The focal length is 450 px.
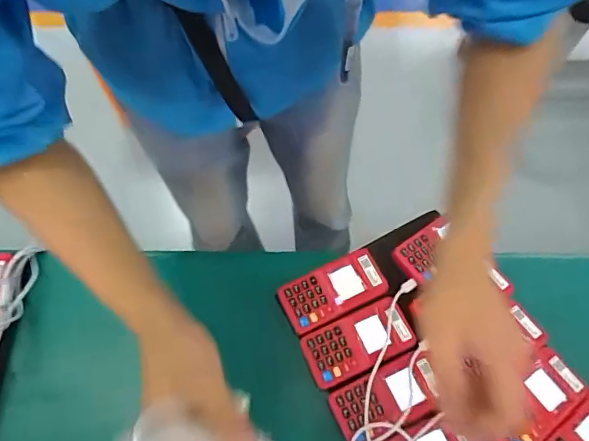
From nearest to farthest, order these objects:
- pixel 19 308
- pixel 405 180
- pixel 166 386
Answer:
1. pixel 166 386
2. pixel 19 308
3. pixel 405 180

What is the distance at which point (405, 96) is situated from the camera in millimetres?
1255

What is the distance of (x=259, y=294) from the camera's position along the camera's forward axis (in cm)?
61.0

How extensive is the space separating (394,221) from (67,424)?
3.103 ft

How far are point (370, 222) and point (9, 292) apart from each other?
0.964m

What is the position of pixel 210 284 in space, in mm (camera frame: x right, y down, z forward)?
(-112, 85, 596)

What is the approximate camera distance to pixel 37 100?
338 mm

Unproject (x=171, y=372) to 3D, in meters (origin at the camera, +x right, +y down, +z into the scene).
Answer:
(-0.085, 0.105, 0.308)

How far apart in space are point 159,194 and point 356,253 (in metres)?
0.581

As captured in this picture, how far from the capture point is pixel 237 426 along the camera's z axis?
1.013ft

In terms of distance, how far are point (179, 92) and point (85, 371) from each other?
443mm

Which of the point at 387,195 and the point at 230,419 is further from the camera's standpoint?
the point at 387,195

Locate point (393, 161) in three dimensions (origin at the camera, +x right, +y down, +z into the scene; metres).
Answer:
(0.287, -0.170, 1.285)

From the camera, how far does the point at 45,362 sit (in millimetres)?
611

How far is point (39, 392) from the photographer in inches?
22.99

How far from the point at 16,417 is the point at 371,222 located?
978 mm

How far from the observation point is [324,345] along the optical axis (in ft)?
1.650

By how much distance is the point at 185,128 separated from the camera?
536 millimetres

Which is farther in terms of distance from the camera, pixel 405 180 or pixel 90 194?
pixel 405 180

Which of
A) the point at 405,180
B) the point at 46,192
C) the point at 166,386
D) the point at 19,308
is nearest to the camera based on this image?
the point at 166,386

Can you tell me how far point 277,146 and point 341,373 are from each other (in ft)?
1.450

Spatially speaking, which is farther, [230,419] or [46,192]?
[46,192]

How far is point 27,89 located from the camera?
0.331m
